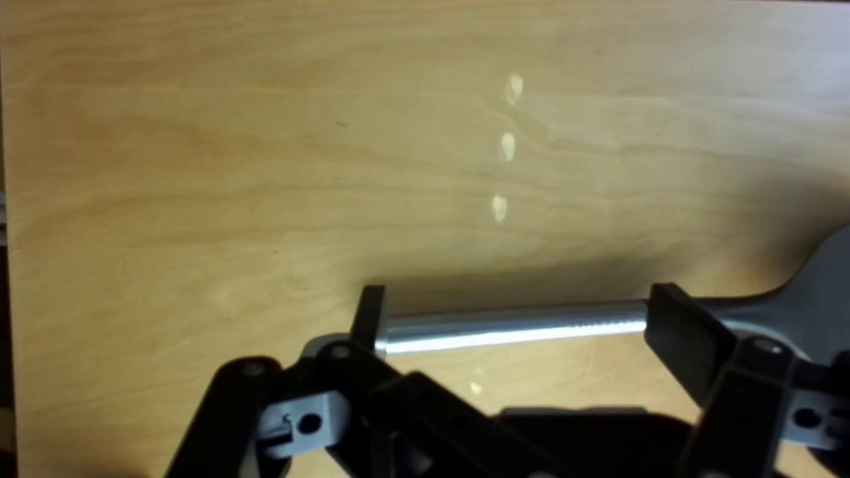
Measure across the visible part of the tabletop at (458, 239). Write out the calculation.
True size ≈ 45.6 cm
Endpoints: (8, 239), (821, 239)
Apparent size = 821 − 8 = 813 px
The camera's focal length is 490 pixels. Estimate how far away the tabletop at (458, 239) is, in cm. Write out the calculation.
Distance = focal length × true size / apparent size = 490 × 45.6 / 813 = 27.5 cm
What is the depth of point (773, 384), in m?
0.095
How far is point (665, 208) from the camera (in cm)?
28.4
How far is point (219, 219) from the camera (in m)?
0.262
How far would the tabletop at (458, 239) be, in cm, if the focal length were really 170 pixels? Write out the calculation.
Distance = focal length × true size / apparent size = 170 × 45.6 / 813 = 9.5 cm
